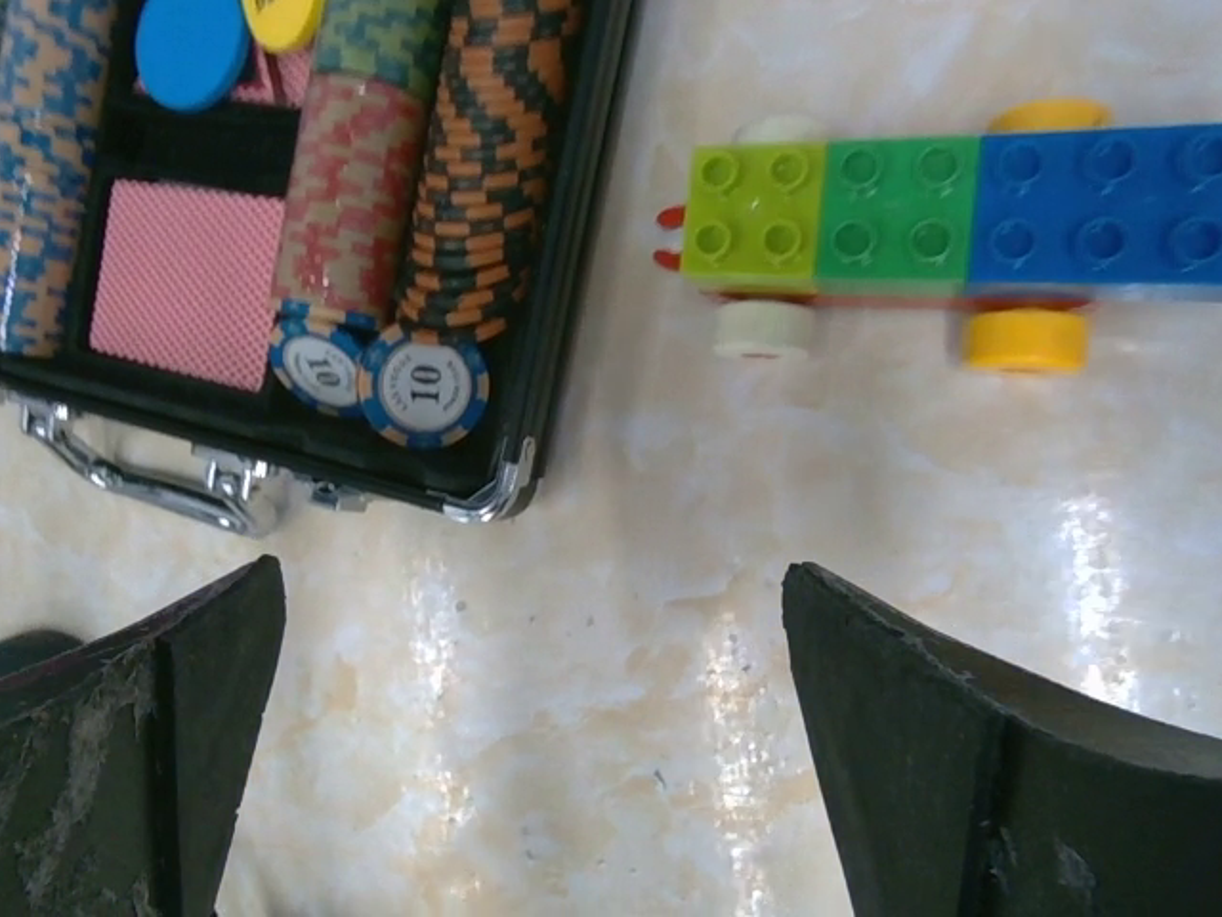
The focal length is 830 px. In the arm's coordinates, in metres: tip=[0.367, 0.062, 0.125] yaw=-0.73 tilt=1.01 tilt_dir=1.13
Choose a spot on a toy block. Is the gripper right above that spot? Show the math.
Toy block: at (1192, 211)
Going straight down, the gripper lands at: (680, 559)
Error right in the picture ≈ 0.117 m
Error up in the picture ≈ 0.073 m
Picture right, in the arm's axes = (cos(yaw), sin(yaw)) = (cos(-0.73), sin(-0.73)) = (0.745, -0.667)
Picture up, in the arm's axes = (-sin(yaw), cos(yaw)) = (0.667, 0.745)
Move = error right × picture right + error up × picture up = 0.117 × (0.745, -0.667) + 0.073 × (0.667, 0.745) = (0.136, -0.024) m
New position = tip + move = (0.367, 0.062) + (0.136, -0.024) = (0.503, 0.038) m
Length of the move = √(0.136² + (-0.024)²) = 0.138 m
Lined up (within 0.02 m)? 0.138 ≥ 0.02, so no
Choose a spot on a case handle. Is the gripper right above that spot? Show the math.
Case handle: at (235, 516)
Going straight down, the gripper lands at: (680, 559)
Error right in the picture ≈ -0.162 m
Error up in the picture ≈ 0.012 m
Picture right, in the arm's axes = (cos(yaw), sin(yaw)) = (cos(-0.73), sin(-0.73)) = (0.745, -0.667)
Picture up, in the arm's axes = (-sin(yaw), cos(yaw)) = (0.667, 0.745)
Move = error right × picture right + error up × picture up = -0.162 × (0.745, -0.667) + 0.012 × (0.667, 0.745) = (-0.113, 0.117) m
New position = tip + move = (0.367, 0.062) + (-0.113, 0.117) = (0.254, 0.179) m
Length of the move = √((-0.113)² + 0.117²) = 0.163 m
Lined up (within 0.02 m)? 0.163 ≥ 0.02, so no
